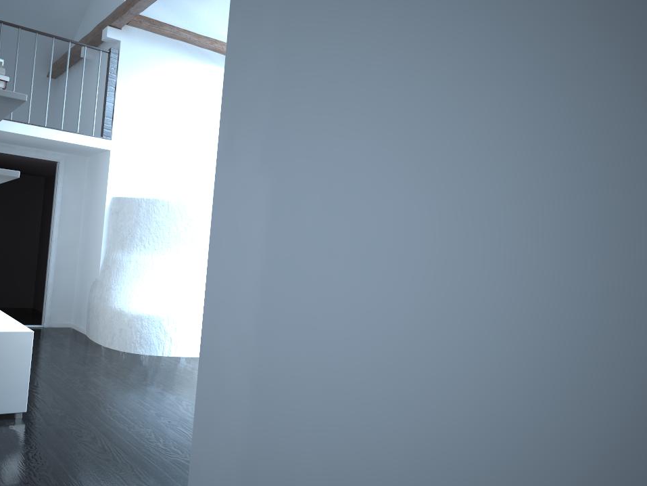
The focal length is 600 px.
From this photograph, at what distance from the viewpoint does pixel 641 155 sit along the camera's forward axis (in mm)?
389

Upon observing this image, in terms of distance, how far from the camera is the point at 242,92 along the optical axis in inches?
32.6

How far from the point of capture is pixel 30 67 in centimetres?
884

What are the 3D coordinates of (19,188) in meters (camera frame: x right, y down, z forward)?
(-4.55, -0.81, 9.01)

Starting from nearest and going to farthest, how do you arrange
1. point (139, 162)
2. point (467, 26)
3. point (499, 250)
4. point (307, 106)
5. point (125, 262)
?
point (499, 250) → point (467, 26) → point (307, 106) → point (125, 262) → point (139, 162)

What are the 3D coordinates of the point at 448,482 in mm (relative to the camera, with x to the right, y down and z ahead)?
(103, 196, 489)

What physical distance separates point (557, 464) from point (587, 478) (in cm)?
2

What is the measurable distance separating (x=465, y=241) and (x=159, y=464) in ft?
9.20

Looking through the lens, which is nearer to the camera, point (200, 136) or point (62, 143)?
point (62, 143)

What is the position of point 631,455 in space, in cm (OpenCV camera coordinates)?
(19, 13, 38)

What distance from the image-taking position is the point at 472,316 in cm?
48

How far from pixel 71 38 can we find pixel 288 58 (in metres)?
8.90

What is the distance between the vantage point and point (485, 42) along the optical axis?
50 cm

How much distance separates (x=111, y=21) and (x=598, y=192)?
7.19 meters

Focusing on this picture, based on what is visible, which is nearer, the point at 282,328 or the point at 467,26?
the point at 467,26

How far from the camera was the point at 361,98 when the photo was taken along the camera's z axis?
622mm

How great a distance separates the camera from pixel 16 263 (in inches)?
355

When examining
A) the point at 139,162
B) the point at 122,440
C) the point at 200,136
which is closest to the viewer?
the point at 122,440

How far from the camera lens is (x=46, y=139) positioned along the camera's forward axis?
6.44 metres

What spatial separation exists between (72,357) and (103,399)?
5.21 feet

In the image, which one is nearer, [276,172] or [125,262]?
[276,172]

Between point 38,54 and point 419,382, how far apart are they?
31.3ft

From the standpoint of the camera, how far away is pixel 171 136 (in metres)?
7.20
